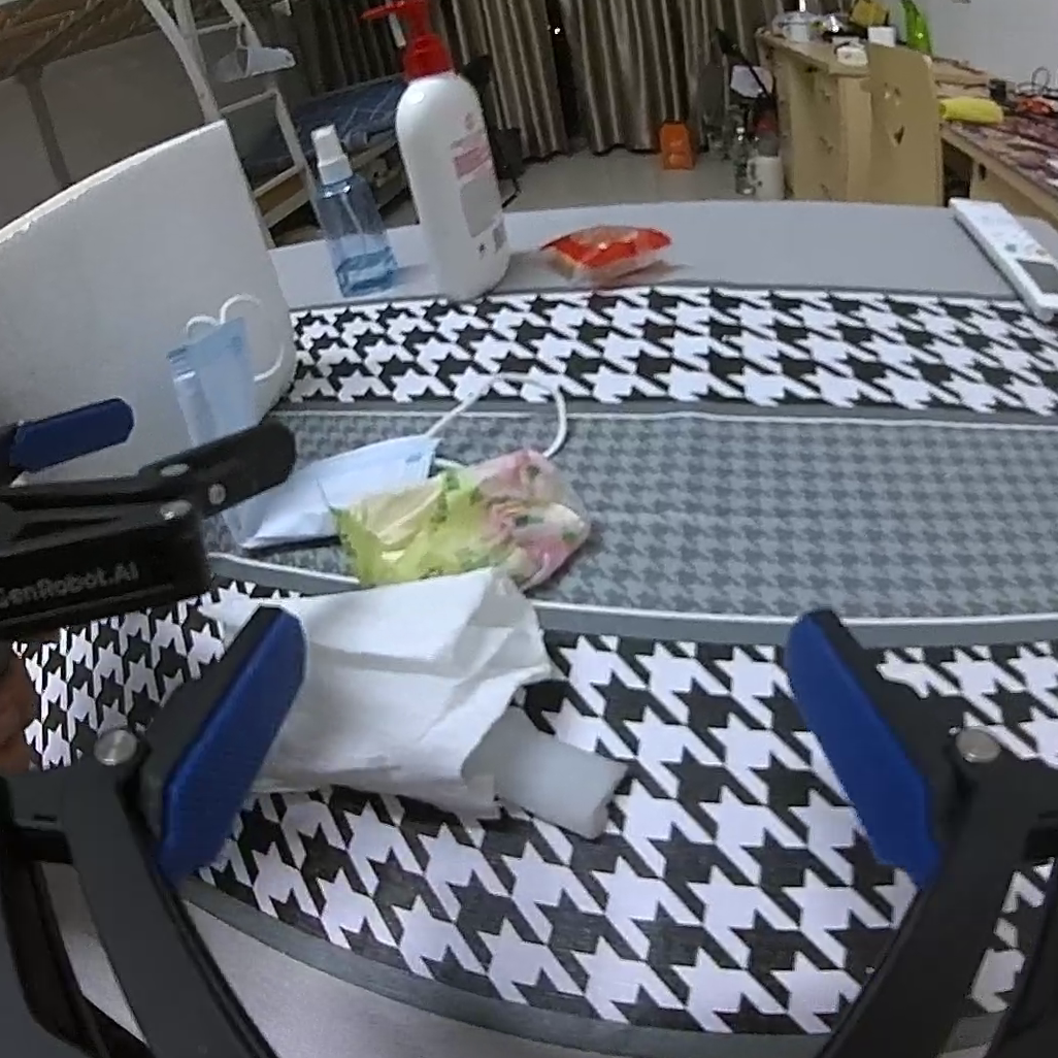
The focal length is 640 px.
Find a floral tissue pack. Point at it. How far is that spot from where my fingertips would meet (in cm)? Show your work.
Where the fingertips would meet: at (549, 612), depth ≈ 12.9 cm
Floral tissue pack: at (481, 521), depth ≈ 20.4 cm
Ahead = object depth - fingertip depth = 20.4 - 12.9 = 7.5 cm
Right of the fingertips ≈ -2.2 cm
Down from the fingertips ≈ -1.0 cm
Distance = √(ahead² + right² + down²) = √(7.5² + (-2.2)² + (-1.0)²) = 7.9 cm
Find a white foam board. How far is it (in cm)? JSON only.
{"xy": [109, 253], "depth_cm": 22.1}
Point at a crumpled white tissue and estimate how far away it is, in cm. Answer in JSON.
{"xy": [419, 686], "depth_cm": 15.1}
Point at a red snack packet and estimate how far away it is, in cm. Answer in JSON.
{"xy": [603, 250], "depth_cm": 37.9}
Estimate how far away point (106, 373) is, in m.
0.23
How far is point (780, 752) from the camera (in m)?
0.15
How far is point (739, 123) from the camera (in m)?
2.76
